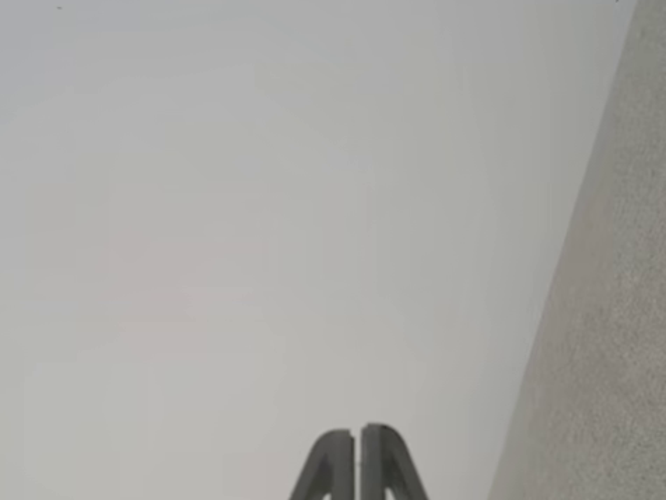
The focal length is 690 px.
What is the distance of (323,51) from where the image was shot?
0.514m

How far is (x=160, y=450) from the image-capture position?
0.607 m

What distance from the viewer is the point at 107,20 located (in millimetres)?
501

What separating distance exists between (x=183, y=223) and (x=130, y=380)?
148 mm

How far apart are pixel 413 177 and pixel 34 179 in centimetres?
28.8

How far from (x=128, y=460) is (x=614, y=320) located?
0.457m

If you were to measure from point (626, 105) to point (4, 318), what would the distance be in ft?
1.577

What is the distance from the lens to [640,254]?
29.8 centimetres

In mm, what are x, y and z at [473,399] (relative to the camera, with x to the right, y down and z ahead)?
(127, 136, 609)

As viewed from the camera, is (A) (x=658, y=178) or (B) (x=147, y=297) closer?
(A) (x=658, y=178)

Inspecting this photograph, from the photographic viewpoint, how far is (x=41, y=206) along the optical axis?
536 millimetres

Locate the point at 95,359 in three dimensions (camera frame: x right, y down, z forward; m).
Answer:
(-0.199, 0.093, 0.577)

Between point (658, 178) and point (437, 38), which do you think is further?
point (437, 38)

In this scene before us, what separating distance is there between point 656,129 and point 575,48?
241 mm

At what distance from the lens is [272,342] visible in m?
0.582

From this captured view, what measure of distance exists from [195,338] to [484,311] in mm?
245

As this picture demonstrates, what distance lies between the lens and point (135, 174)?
0.534 m

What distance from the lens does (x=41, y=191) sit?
0.533m

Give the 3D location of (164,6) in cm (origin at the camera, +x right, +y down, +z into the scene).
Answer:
(-11.7, -16.7, 50.1)

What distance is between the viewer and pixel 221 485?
0.621 metres
